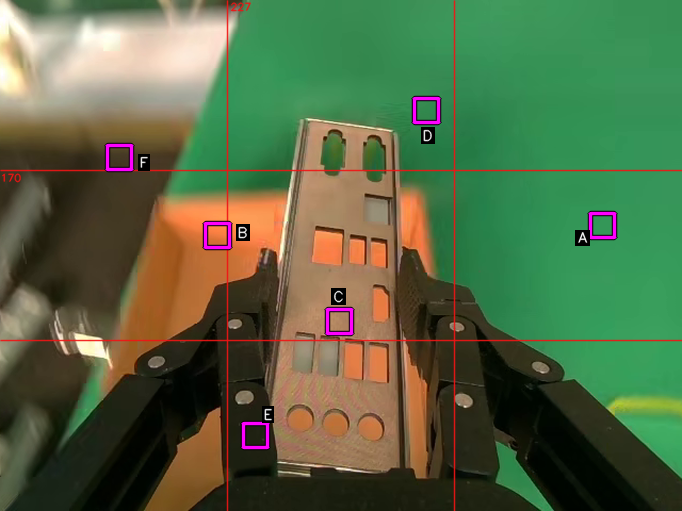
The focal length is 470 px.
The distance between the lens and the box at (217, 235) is 0.36 m.
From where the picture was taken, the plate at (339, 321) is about 0.15 m away.
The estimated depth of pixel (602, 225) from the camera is 0.34 m.
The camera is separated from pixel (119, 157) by 0.53 m.
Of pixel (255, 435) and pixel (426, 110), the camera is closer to pixel (255, 435).
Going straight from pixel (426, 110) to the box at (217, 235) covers 0.22 m.
